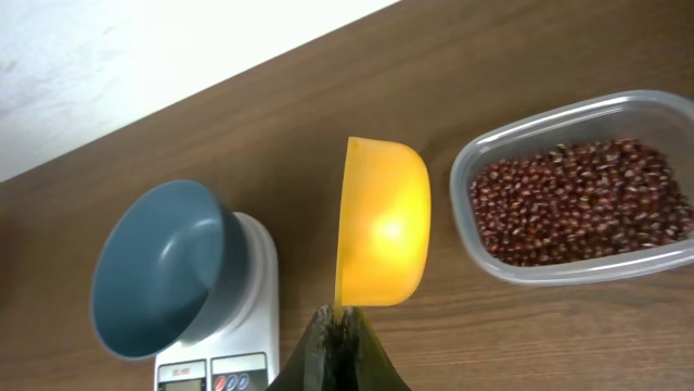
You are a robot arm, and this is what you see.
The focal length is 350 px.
(1) How wide is the bowl at x=171, y=266, so I know how far to open the claw?
Solution: approx. 16.6 cm
(2) Does the white scale or the bowl at x=171, y=266 sit farther from the camera?
Solution: the bowl
(3) Between the white scale at x=230, y=363 and the bowl at x=171, y=266, what's the distance?
Solution: approx. 13.1 cm
